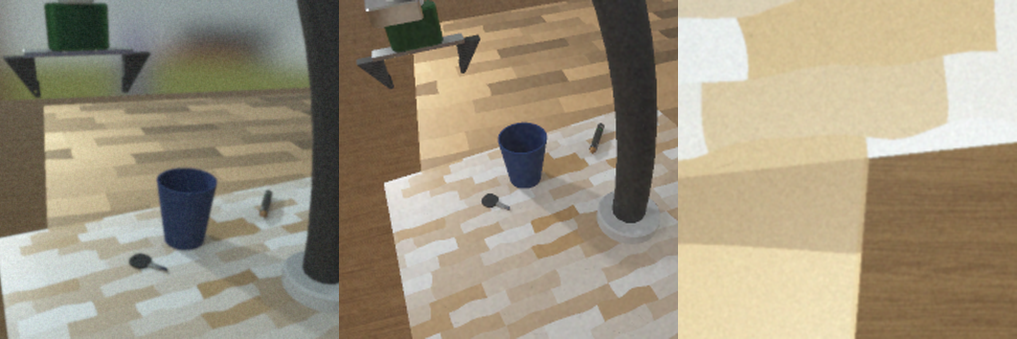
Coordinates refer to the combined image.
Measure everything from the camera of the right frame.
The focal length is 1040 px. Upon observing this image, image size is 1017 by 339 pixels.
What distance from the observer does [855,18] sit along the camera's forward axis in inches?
12.46

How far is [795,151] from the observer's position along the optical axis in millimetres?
329

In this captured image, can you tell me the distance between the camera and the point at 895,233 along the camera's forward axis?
53.12 inches

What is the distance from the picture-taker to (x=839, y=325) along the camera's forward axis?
0.352m

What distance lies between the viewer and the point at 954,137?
33.3cm
